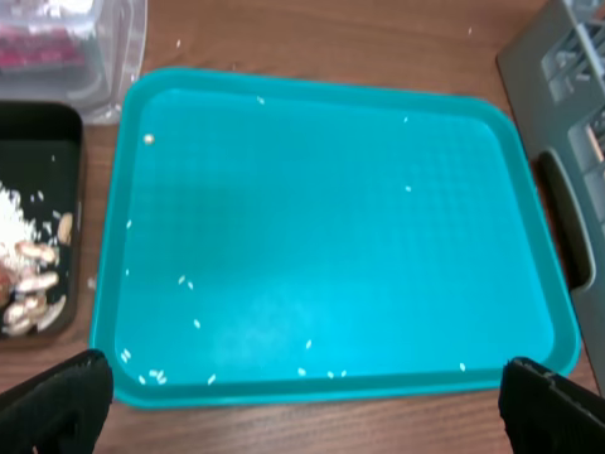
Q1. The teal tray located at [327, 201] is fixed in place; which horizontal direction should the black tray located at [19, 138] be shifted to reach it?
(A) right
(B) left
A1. (A) right

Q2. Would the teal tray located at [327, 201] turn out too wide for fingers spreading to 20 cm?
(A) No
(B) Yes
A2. (B) Yes

